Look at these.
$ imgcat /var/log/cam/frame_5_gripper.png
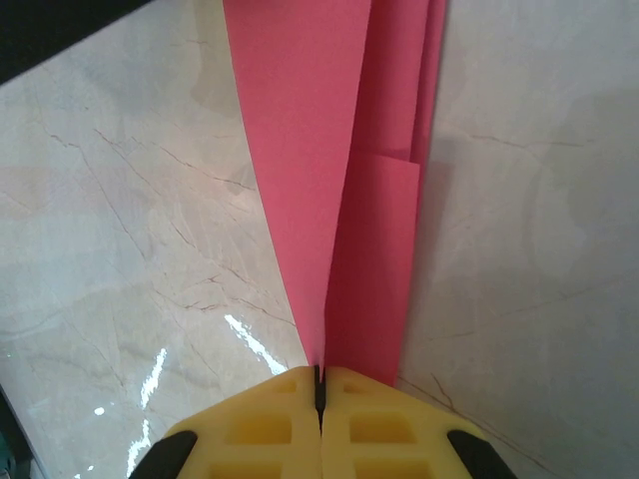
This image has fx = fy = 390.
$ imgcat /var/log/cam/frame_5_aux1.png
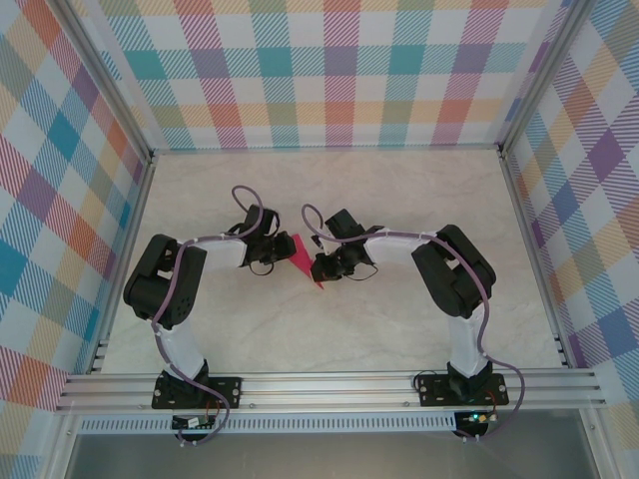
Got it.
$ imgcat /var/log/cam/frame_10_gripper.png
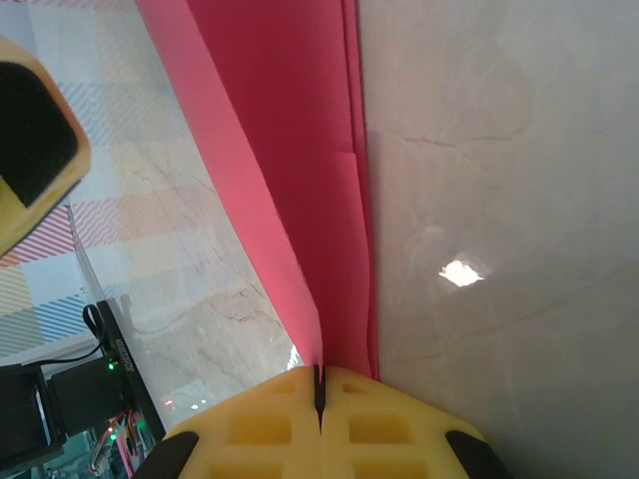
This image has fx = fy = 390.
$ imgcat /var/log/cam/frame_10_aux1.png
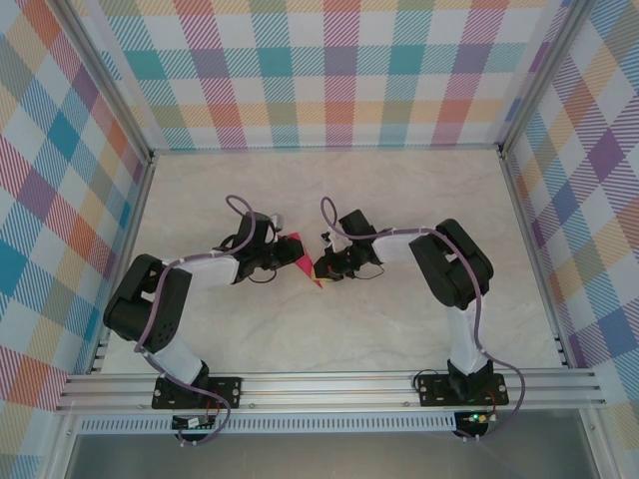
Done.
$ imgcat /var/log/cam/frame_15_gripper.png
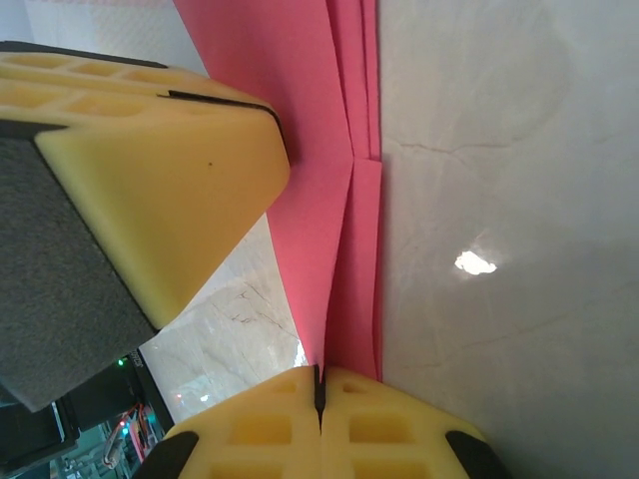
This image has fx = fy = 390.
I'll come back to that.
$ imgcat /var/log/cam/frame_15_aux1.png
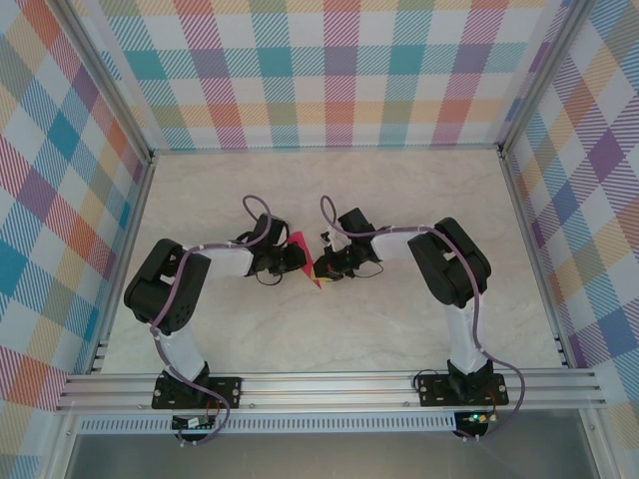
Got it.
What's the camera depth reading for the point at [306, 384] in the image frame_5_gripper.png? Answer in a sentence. I'd estimate 79 mm.
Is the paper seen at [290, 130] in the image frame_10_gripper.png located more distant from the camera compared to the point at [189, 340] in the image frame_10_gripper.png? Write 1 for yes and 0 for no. 0
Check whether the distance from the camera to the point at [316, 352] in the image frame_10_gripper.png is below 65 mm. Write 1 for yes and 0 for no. 0
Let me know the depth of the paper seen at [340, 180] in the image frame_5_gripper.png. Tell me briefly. Looks like 85 mm.
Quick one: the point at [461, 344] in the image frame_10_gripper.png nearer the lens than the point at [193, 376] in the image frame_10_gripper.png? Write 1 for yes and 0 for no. 1
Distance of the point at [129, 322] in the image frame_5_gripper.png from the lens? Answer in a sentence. I'd estimate 159 mm.
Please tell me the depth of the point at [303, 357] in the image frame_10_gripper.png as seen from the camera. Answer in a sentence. The camera is 101 mm from the point at [303, 357] in the image frame_10_gripper.png.
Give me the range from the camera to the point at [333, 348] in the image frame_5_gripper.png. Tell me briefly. 91 mm from the camera.
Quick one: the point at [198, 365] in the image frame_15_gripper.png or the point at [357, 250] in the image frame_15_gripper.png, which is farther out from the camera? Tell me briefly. The point at [198, 365] in the image frame_15_gripper.png, by depth.
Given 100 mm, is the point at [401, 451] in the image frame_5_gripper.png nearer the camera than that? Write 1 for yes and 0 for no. 1
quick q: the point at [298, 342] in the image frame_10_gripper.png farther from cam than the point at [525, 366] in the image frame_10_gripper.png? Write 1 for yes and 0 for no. 1
